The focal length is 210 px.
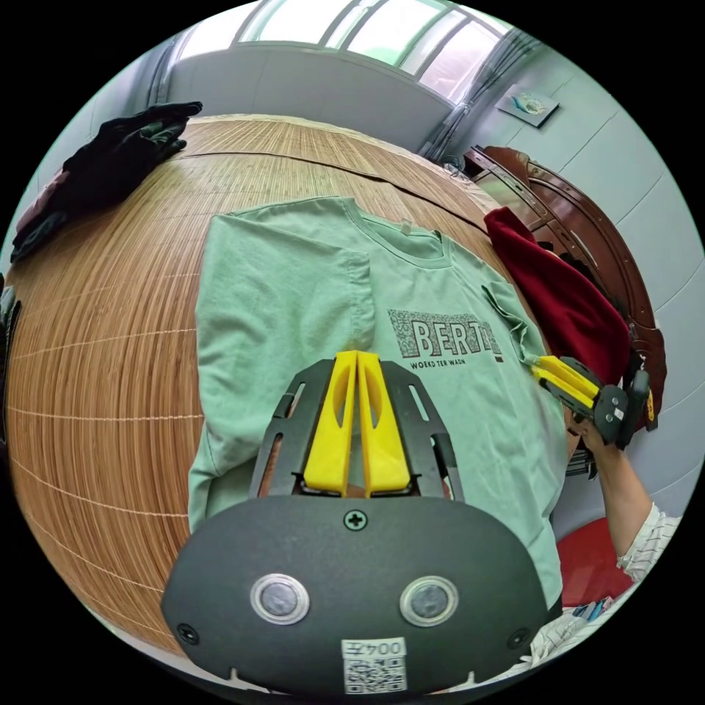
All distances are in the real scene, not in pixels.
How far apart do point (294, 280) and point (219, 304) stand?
8.3 centimetres

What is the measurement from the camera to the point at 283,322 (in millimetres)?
184

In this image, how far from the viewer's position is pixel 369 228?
1.005 ft

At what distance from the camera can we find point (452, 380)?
0.244 metres

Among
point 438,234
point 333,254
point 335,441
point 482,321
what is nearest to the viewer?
point 335,441

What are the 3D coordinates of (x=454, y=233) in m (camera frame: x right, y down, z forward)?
(0.284, -0.354, 0.482)

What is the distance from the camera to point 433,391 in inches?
8.76

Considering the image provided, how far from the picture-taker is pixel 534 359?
1.140 ft

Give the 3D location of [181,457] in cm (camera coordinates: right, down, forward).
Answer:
(-13.4, 7.6, 11.5)

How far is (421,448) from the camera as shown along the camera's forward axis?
0.231 ft

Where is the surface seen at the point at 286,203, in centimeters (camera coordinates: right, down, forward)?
(-10.4, -23.9, 25.4)

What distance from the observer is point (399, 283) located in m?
0.278

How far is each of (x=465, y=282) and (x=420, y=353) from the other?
0.790ft

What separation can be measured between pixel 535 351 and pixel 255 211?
61.5 centimetres

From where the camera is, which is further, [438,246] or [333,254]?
[438,246]

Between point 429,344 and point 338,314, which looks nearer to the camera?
point 338,314

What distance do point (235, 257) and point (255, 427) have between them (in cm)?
17.6

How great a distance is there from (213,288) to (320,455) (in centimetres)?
17.8

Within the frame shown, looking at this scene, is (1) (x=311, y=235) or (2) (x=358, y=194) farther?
(2) (x=358, y=194)

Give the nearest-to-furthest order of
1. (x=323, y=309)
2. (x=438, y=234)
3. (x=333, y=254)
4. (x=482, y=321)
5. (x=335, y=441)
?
(x=335, y=441) < (x=323, y=309) < (x=333, y=254) < (x=482, y=321) < (x=438, y=234)

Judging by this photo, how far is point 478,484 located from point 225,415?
0.275 m

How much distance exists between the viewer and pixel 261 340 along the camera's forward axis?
168 mm

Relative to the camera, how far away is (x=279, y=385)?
15.9 cm
